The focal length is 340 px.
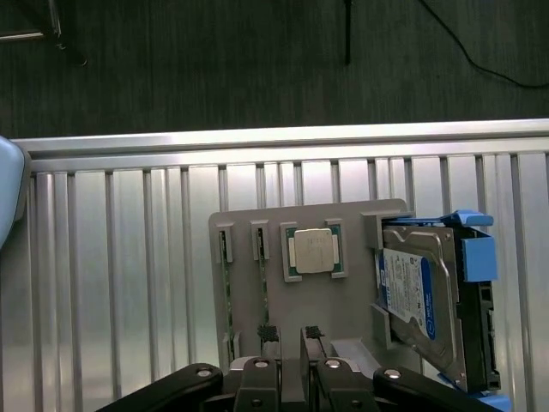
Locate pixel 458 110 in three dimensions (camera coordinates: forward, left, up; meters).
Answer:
(1.255, -0.692, 0.374)

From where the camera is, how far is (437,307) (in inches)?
8.92

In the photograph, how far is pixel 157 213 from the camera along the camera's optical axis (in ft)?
1.166

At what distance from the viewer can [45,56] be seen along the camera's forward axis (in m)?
1.190

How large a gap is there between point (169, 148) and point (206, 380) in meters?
0.298

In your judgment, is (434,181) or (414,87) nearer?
(434,181)

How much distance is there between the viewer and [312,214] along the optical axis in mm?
353

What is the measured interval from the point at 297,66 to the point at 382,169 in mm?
990

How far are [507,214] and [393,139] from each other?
150mm

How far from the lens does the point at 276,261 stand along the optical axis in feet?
1.139

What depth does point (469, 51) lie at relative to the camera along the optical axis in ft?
4.177

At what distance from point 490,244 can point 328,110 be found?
1.094m

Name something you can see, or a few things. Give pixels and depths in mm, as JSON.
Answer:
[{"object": "grey holder", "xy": [342, 217], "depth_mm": 353}, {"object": "square silver processor chip", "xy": [312, 251], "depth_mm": 337}, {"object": "ram", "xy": [261, 288], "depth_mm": 347}, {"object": "hard drive", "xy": [412, 292], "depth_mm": 265}]

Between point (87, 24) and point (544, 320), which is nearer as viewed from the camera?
point (544, 320)

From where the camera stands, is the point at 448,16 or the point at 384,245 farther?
the point at 448,16

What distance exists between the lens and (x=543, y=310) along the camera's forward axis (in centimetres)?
36.5

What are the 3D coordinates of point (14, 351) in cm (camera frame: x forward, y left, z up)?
(34.4, 26.7, -14.6)

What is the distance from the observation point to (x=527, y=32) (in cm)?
129.2
